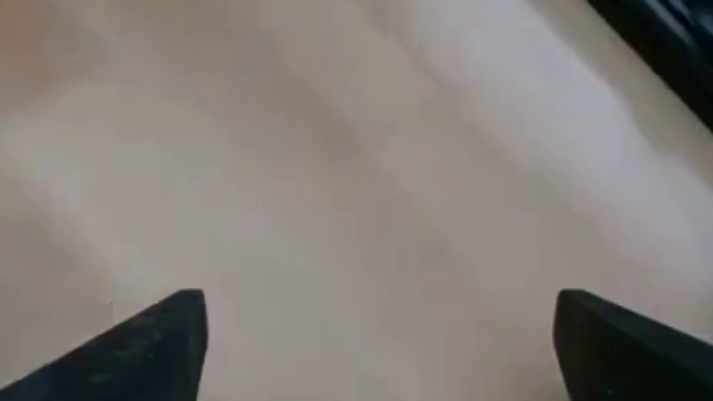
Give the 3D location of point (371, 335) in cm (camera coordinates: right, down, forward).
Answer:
(0.5, 4.4, 20.2)

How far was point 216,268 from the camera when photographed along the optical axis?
193 millimetres

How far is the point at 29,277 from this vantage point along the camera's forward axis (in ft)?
0.569

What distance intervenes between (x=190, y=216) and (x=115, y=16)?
78mm

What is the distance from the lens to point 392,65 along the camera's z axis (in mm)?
247

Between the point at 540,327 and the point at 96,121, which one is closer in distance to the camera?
the point at 96,121

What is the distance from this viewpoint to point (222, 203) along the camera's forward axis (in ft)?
0.663

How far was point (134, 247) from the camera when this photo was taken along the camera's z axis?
18.7cm

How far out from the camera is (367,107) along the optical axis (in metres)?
0.235

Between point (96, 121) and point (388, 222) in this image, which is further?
point (388, 222)

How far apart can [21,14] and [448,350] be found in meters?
0.181

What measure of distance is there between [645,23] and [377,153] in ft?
0.515

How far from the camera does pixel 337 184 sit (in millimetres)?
219

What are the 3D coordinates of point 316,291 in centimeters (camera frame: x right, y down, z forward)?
(-1.3, 3.0, 20.2)

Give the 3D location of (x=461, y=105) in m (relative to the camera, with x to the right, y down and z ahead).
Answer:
(0.041, -0.038, 0.251)

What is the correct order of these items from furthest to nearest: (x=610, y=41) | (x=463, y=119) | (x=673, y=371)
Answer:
(x=610, y=41), (x=463, y=119), (x=673, y=371)

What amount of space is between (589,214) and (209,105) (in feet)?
0.504

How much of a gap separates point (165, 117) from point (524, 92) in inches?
5.80

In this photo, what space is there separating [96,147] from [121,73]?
29mm

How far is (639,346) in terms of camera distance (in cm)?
8.6

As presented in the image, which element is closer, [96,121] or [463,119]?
[96,121]

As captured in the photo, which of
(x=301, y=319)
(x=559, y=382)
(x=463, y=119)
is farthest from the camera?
(x=463, y=119)

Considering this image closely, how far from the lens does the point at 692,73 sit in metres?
0.295
